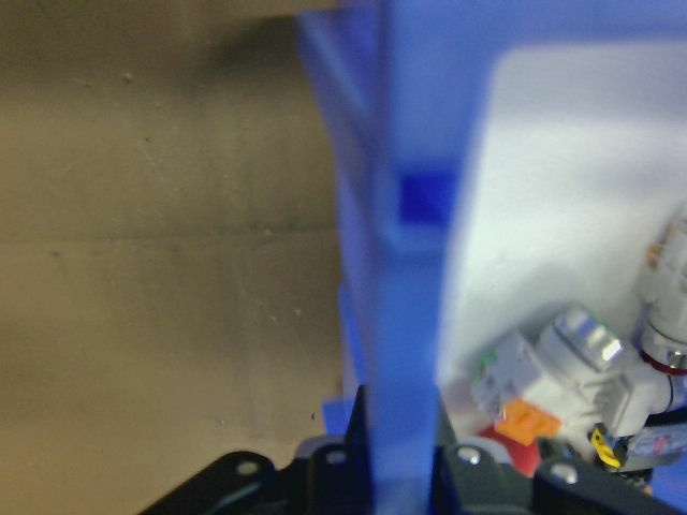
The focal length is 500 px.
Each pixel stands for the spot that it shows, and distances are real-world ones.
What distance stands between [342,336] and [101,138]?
6.21 inches

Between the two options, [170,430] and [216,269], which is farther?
[170,430]

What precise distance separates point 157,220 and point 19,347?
113 mm

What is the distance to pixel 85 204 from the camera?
9.37 inches

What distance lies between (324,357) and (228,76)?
16.0 centimetres

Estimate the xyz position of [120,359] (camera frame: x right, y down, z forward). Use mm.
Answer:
(-128, 58, 280)

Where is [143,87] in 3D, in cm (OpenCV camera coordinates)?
(-8.9, -7.4, 21.5)

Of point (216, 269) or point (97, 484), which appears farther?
point (97, 484)

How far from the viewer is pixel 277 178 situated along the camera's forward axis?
238mm

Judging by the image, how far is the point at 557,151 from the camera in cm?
20.3

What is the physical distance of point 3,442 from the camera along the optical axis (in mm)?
304

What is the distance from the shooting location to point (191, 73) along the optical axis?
0.214 metres

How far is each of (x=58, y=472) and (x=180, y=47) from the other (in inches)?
10.97

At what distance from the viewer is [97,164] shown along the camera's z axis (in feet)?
0.754

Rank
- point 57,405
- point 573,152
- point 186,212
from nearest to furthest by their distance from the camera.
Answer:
point 573,152
point 186,212
point 57,405

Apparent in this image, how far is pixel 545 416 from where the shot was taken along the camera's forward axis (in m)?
0.240

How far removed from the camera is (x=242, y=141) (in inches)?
9.01

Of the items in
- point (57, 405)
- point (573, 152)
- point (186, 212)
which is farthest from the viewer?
point (57, 405)

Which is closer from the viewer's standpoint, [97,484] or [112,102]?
[112,102]

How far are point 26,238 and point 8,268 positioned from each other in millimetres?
21

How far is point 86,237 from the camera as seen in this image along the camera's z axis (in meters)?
0.246

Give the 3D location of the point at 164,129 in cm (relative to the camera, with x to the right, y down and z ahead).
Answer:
(-8.3, -5.8, 22.4)

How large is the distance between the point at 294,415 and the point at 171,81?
0.662 feet
